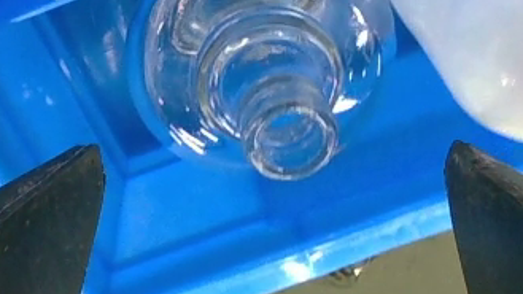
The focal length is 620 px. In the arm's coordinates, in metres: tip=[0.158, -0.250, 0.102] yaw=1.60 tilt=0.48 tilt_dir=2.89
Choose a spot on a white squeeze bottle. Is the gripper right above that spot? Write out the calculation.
White squeeze bottle: pixel (490, 0)
Spot straight below the gripper: (271, 160)
Offset right in the picture: about 0.045 m
Offset up in the picture: about 0.040 m
Picture right, in the arm's axes = (cos(yaw), sin(yaw)) = (cos(1.60), sin(1.60)) = (-0.029, 1.000)
Picture up, in the arm's axes = (-sin(yaw), cos(yaw)) = (-1.000, -0.029)
Move = offset right * picture right + offset up * picture up = 0.045 * (-0.029, 1.000) + 0.040 * (-1.000, -0.029) = (-0.041, 0.044) m
Target = tip + move = (0.158, -0.250) + (-0.041, 0.044) = (0.117, -0.206) m
Length of the move = sqrt((-0.041)^2 + 0.044^2) = 0.060 m
Lined up (within 0.02 m)? 0.060 >= 0.02, so no
